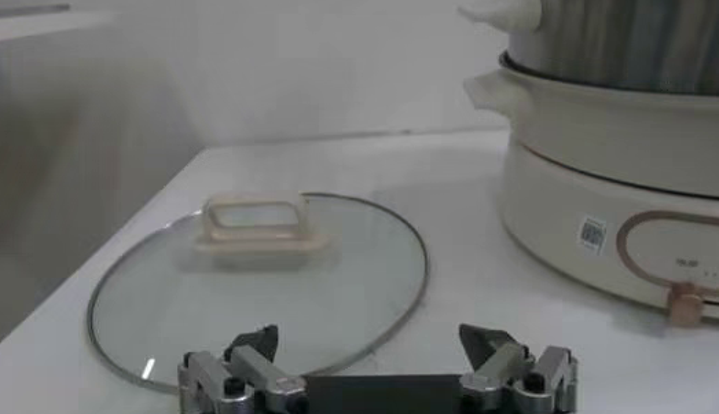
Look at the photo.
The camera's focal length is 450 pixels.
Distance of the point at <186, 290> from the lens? 37 cm
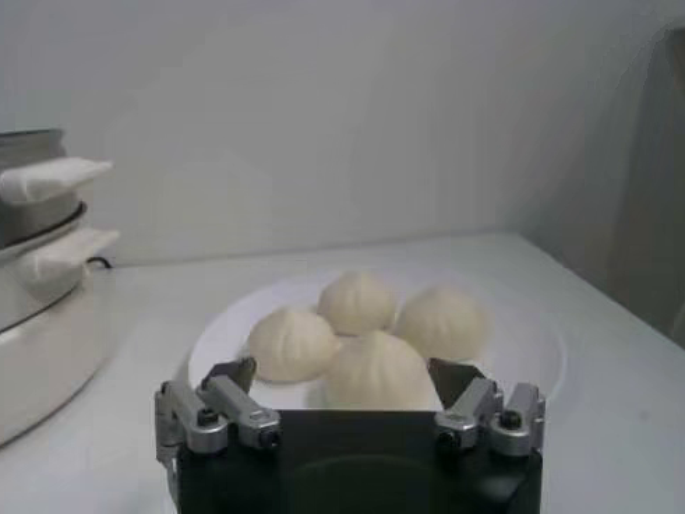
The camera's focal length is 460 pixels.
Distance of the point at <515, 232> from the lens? 75 cm
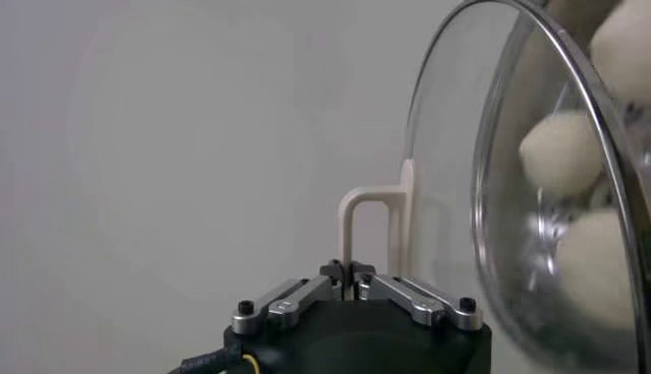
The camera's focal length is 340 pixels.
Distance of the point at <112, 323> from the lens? 57 cm
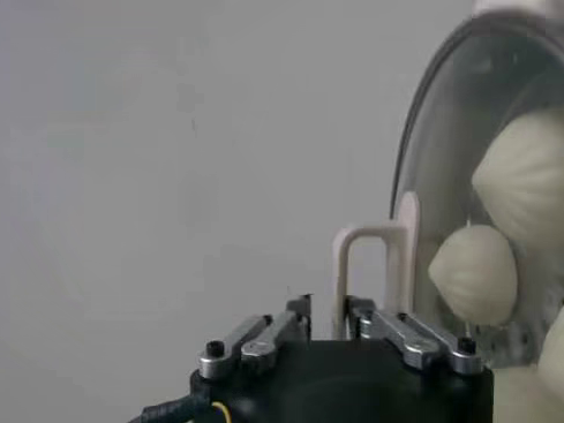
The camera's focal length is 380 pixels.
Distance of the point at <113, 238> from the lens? 53 cm
